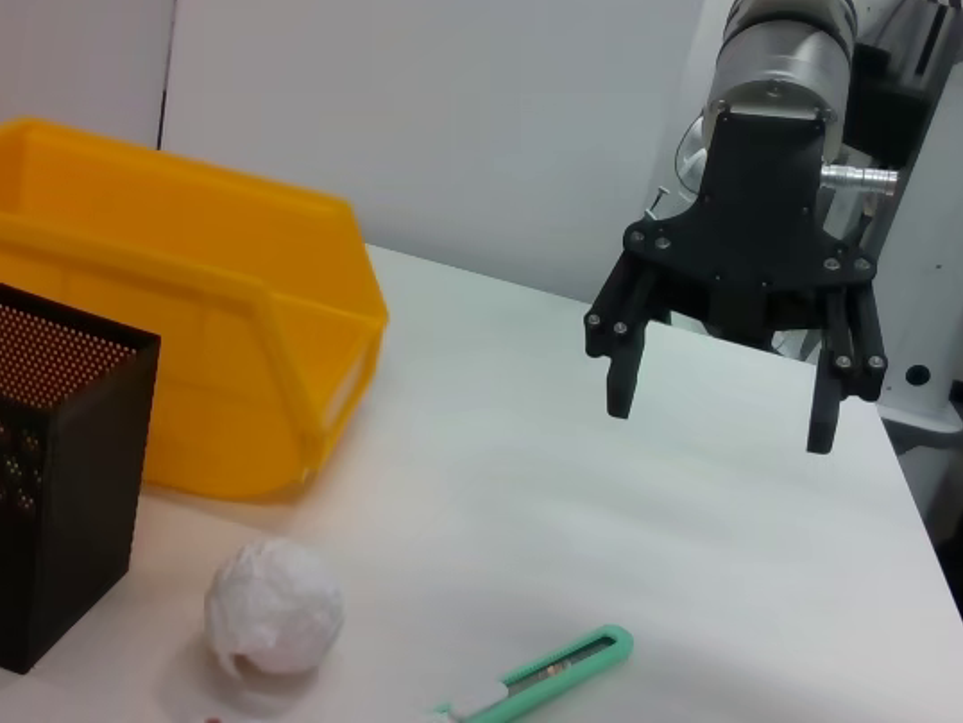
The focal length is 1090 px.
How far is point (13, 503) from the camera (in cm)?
36.8
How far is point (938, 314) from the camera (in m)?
2.135
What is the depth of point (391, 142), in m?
0.896
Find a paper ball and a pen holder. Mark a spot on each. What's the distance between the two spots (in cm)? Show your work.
Paper ball: pixel (272, 605), depth ≈ 40.3 cm
Pen holder: pixel (34, 387), depth ≈ 43.6 cm
Offset in the image plane ≈ 12.7 cm
Depth offset = 43.6 - 40.3 = 3.3 cm
Distance = √(offset in the image plane² + depth offset²) = √(12.7² + 3.3²) = 13.1 cm
